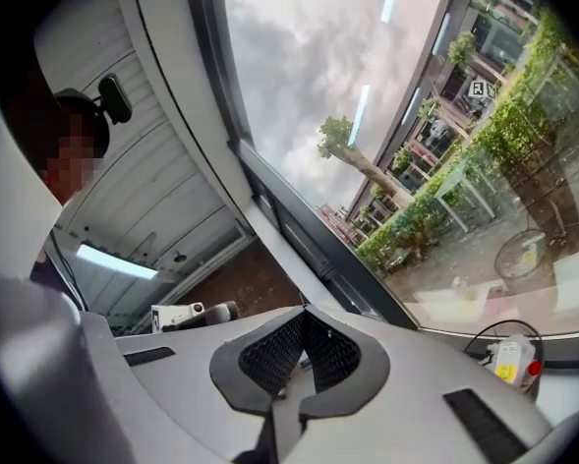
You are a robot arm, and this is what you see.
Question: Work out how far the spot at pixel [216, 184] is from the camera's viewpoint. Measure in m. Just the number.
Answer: 1.38

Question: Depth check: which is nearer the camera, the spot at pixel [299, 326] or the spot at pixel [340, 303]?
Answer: spot at pixel [299, 326]

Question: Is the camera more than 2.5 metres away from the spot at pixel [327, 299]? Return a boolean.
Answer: False

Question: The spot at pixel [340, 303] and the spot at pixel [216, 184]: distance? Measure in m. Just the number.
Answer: 1.72

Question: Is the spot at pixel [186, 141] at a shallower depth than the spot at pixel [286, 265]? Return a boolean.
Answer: True

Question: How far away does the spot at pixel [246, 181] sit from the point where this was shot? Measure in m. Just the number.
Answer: 1.52

